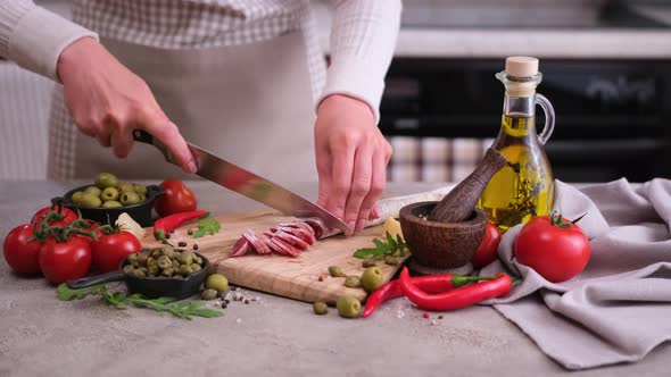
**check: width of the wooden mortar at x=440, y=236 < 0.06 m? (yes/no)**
No.

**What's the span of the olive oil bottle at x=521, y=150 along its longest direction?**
0.19 m.

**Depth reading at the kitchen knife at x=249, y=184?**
1.52 m.

